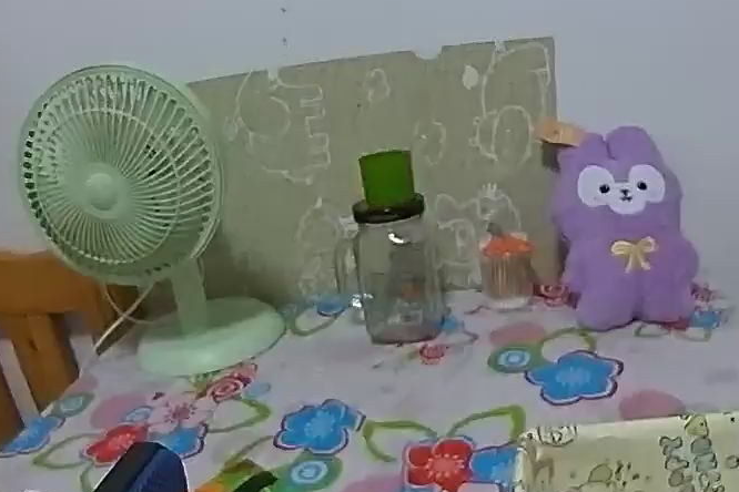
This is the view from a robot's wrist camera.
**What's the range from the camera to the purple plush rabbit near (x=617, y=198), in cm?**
About 67 centimeters.

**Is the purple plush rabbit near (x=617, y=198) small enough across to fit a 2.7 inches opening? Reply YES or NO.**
NO.

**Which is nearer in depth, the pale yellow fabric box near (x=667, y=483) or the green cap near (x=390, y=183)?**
The pale yellow fabric box.

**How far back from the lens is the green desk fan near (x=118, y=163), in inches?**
About 21 inches.

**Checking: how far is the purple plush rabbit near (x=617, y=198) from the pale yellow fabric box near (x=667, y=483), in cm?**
About 39 centimeters.

